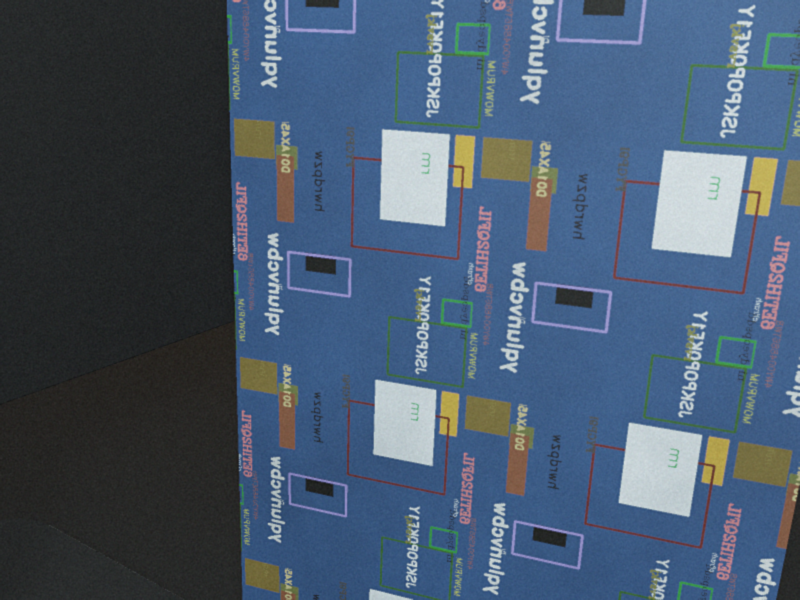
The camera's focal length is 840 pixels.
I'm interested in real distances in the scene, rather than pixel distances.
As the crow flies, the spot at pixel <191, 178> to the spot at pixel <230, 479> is 19.5cm.
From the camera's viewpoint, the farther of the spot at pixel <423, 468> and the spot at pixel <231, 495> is the spot at pixel <231, 495>.
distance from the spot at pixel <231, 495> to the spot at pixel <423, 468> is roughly 21.9cm
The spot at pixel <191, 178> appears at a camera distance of 37.2cm.
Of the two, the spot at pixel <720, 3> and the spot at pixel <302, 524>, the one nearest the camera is the spot at pixel <720, 3>.
